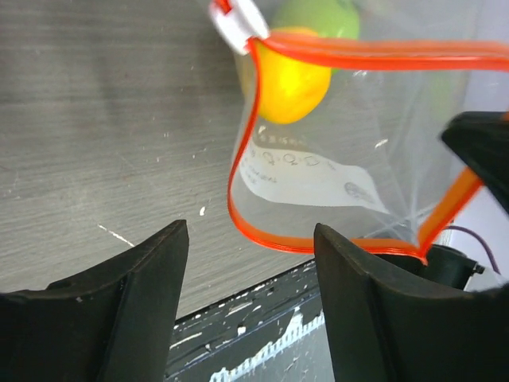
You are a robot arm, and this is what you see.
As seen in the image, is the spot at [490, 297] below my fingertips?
yes
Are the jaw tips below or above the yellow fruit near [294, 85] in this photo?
below
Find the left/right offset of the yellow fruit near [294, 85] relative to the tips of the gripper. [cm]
right by 3.0 cm
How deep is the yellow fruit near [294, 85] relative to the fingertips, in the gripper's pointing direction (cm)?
11.5 cm
